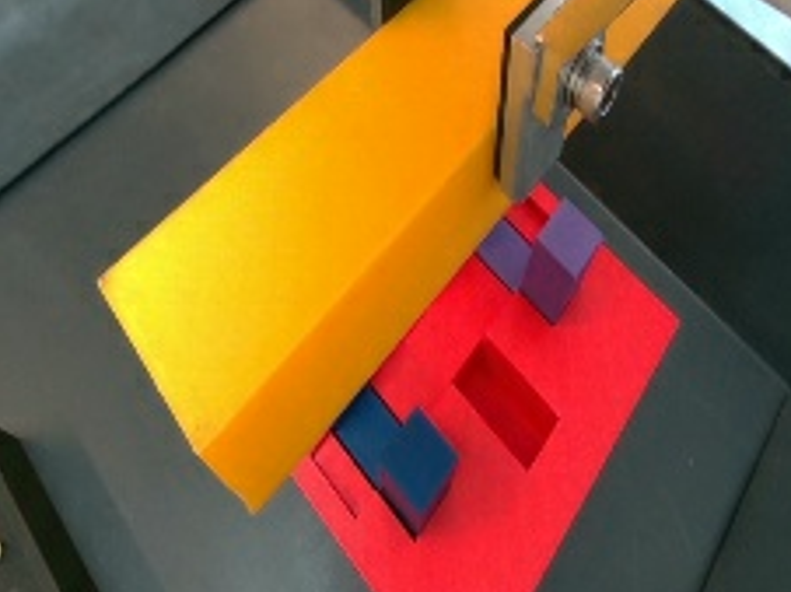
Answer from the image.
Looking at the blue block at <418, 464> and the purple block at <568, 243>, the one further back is the purple block.
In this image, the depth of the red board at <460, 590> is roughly 30.3 centimetres.
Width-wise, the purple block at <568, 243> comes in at 3.2 centimetres.
